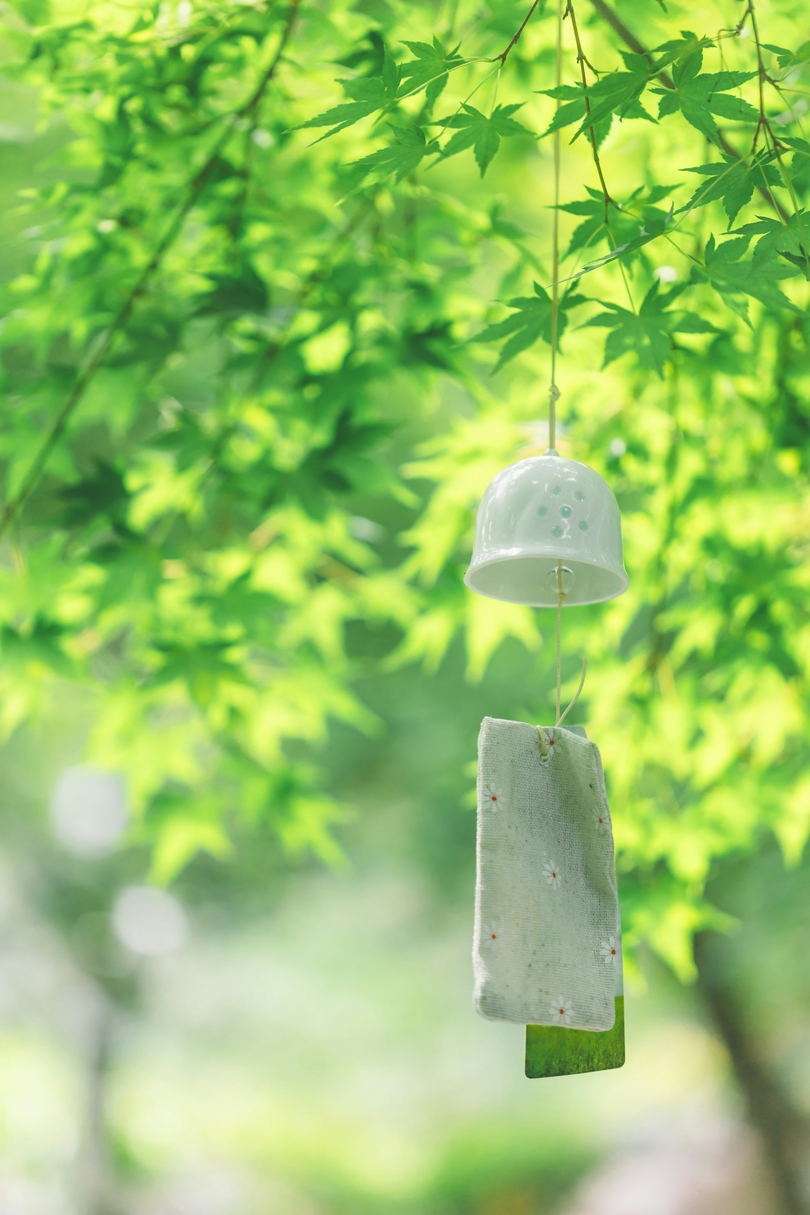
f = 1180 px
Estimate the white ceramic bell near (548, 535)'s real width, not how big it looks in the image. I'd estimate 64 mm.
For this image, determine the depth of the white ceramic bell near (548, 535). Looks like 491 mm.
